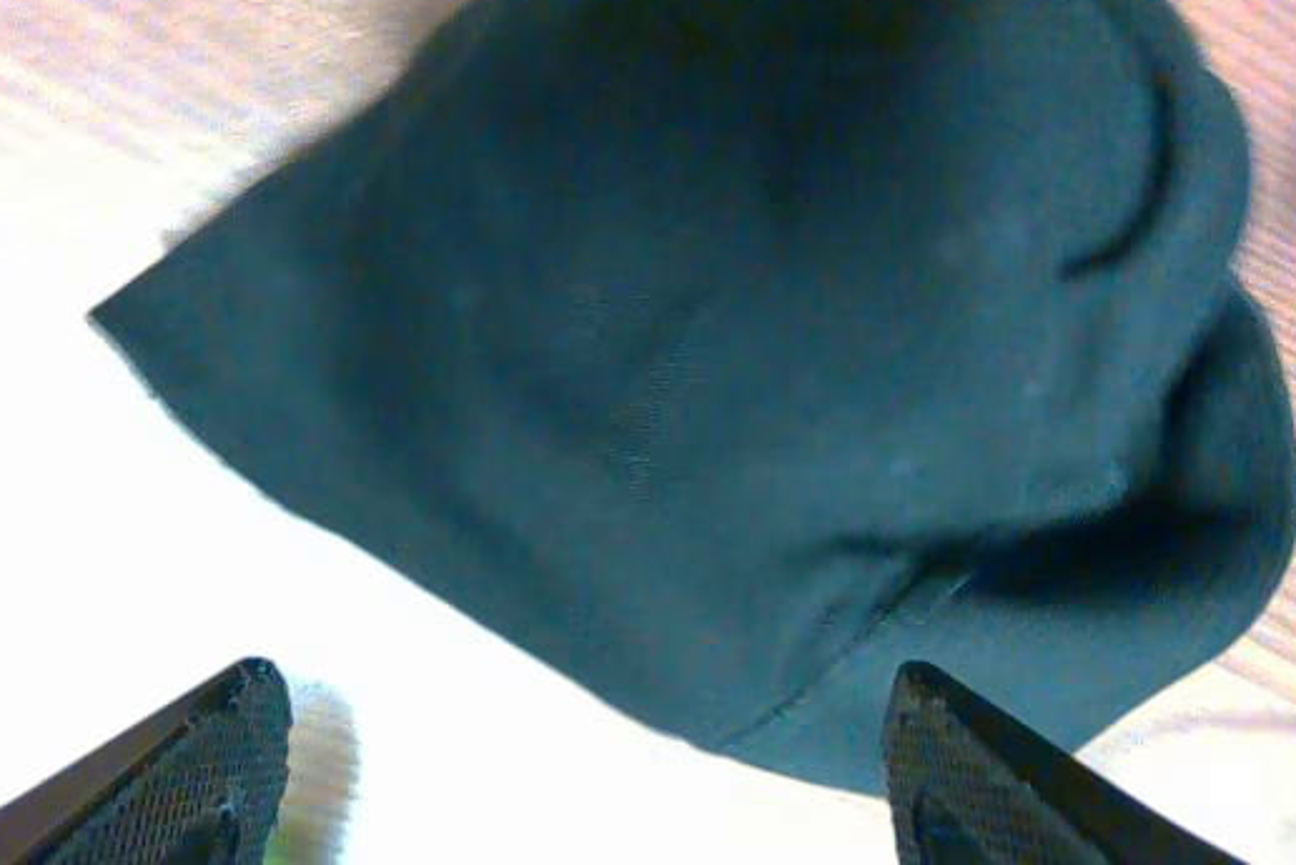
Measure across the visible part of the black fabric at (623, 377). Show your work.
Actual size ≈ 29.6 cm
Edges: (144, 377), (1279, 377)
Size in pixels = 1279 − 144 = 1135 px
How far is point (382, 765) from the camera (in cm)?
23.5
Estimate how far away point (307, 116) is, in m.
0.187
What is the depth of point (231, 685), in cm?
8.7
